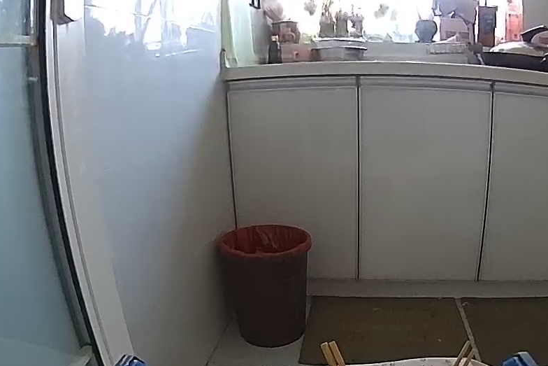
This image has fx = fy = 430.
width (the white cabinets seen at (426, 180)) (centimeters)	39
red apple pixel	no red apple in this image
